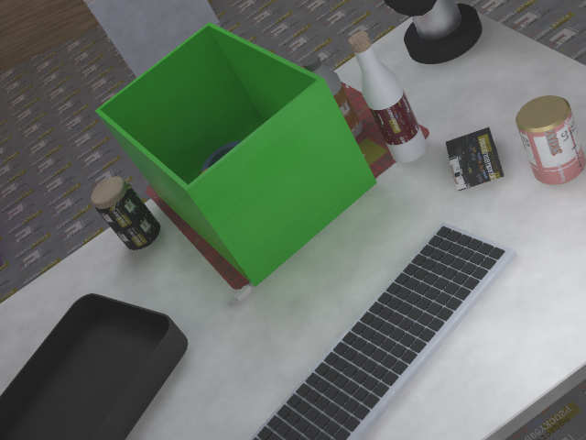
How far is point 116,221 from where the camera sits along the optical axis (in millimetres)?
1482

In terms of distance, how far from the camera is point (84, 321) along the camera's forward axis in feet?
4.730

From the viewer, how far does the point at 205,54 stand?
1.548 metres

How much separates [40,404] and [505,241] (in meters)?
0.766

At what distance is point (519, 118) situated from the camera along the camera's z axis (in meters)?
1.175

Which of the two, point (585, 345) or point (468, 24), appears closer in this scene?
point (585, 345)

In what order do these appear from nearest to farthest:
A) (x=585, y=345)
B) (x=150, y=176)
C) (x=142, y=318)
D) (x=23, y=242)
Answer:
(x=585, y=345)
(x=142, y=318)
(x=150, y=176)
(x=23, y=242)

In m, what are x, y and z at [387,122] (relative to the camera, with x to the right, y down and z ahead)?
(0.148, -0.152, 1.329)

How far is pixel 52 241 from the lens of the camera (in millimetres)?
2900

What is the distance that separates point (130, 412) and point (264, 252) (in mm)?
309

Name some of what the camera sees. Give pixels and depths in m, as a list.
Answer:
- keyboard (390,339): 1.128 m
- can (550,139): 1.152 m

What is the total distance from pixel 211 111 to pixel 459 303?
68.3cm

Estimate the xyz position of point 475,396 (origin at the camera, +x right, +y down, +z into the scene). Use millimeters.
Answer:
(221, 214, 1034)

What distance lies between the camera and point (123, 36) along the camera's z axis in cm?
335.2

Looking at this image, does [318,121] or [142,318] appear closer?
[318,121]

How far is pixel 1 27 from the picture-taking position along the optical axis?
399.2 cm

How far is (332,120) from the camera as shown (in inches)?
50.56

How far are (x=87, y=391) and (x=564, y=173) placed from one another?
0.788 meters
